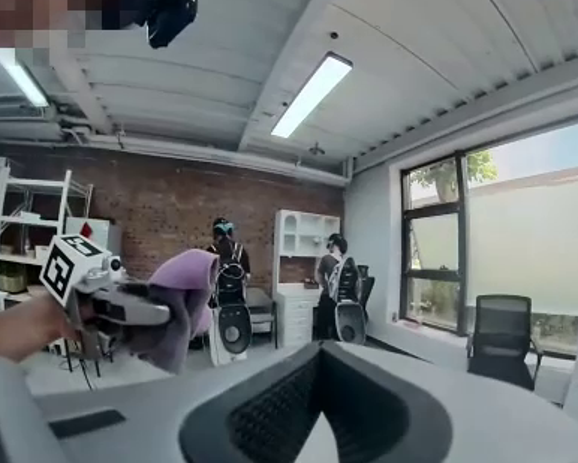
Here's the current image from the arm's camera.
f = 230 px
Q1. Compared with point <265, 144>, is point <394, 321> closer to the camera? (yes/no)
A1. Yes

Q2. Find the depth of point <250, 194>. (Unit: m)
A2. 3.50

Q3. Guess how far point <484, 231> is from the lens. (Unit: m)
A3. 1.95

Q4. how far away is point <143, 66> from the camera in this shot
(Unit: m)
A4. 1.72

